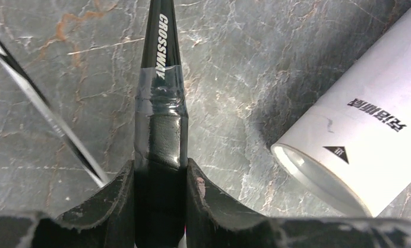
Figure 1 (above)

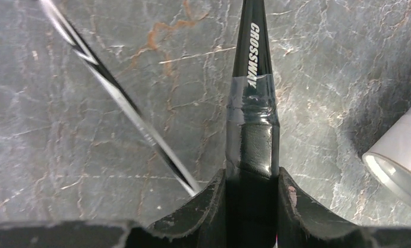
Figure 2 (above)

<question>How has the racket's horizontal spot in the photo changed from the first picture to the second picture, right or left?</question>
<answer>right</answer>
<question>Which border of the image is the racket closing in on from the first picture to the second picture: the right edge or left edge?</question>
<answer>right edge</answer>
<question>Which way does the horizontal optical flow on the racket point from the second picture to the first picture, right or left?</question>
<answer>left</answer>
